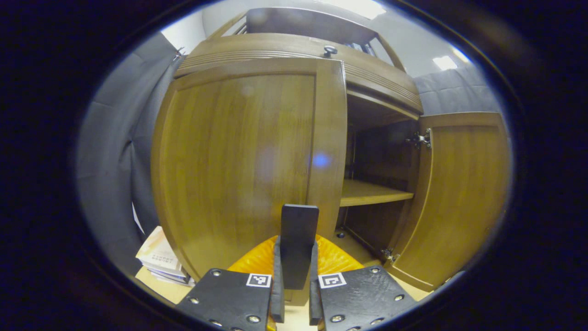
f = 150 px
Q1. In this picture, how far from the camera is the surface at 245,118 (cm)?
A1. It's about 14.8 cm away.

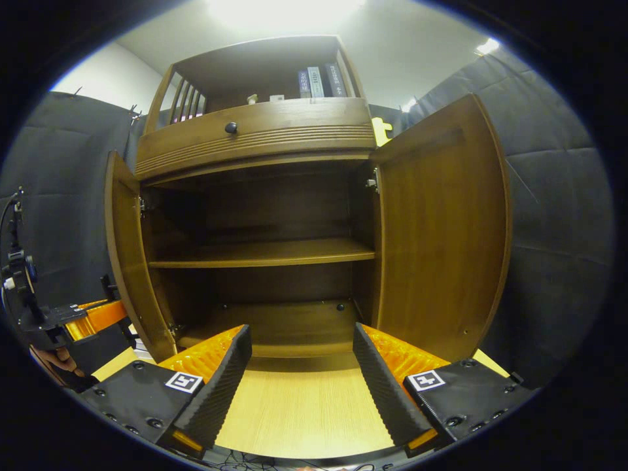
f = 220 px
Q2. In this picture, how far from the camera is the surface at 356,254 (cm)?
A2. It's about 43.3 cm away.

